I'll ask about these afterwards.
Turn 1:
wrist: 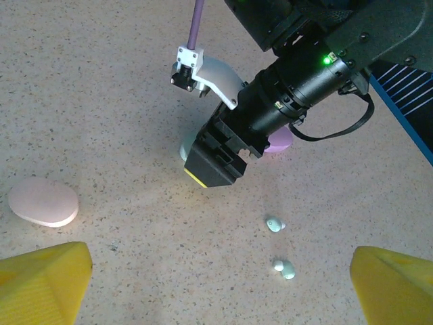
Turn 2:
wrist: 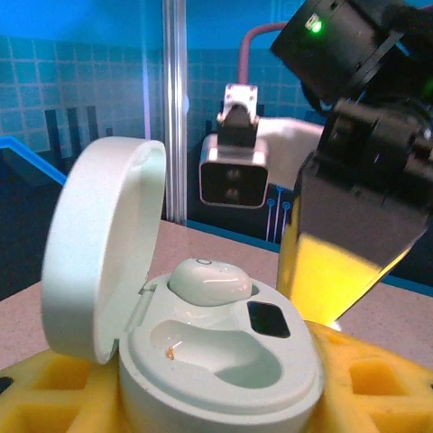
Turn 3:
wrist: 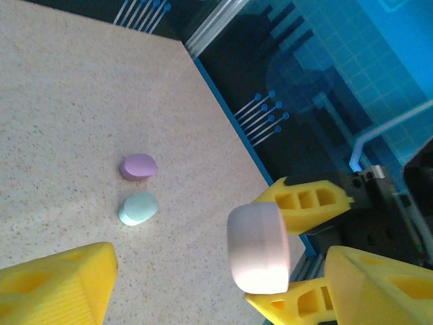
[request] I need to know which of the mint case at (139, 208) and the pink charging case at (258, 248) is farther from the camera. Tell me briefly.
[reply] I think the mint case.
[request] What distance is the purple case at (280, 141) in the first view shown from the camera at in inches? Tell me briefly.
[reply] 15.5 inches or so.
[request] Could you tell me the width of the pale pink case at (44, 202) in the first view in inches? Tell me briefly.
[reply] Just about 1.6 inches.
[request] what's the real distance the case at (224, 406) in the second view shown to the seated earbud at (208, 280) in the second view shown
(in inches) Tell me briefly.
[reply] I'd say 1.4 inches.
